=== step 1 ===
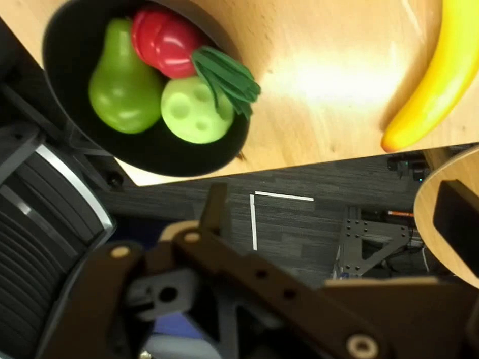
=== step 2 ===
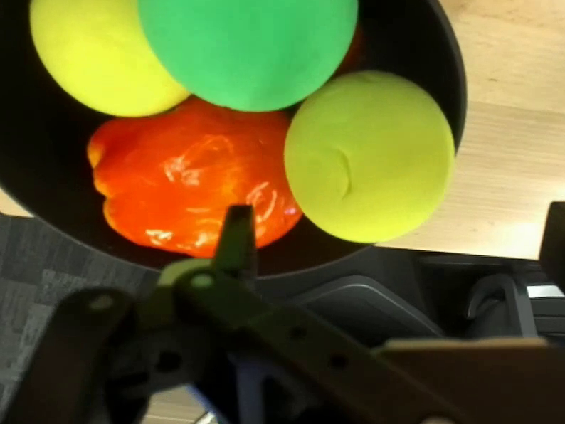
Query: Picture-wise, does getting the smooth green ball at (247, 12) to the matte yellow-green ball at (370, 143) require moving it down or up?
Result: Down
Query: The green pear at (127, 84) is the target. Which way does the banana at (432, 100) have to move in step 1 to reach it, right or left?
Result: Left
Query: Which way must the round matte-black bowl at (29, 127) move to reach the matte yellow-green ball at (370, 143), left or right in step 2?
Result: Right
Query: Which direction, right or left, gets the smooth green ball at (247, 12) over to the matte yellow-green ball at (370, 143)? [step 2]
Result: Right
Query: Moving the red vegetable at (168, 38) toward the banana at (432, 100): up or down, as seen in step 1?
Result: Down
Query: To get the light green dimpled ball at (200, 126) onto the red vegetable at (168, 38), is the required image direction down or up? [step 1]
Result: Up
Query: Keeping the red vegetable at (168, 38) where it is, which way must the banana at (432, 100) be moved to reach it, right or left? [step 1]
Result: Left
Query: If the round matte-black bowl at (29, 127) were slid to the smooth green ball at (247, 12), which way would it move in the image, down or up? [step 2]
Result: Up
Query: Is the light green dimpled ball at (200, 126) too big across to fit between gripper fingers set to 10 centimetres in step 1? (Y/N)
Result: N
